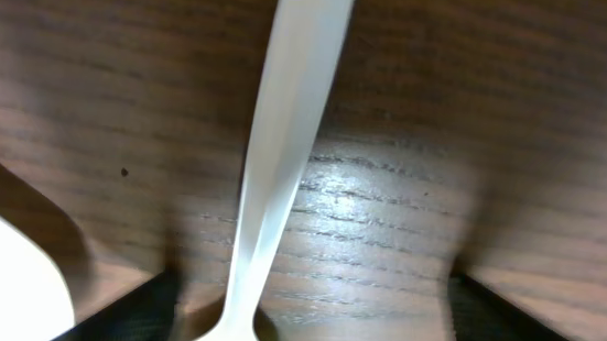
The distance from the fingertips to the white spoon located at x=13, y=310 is 0.08 m.
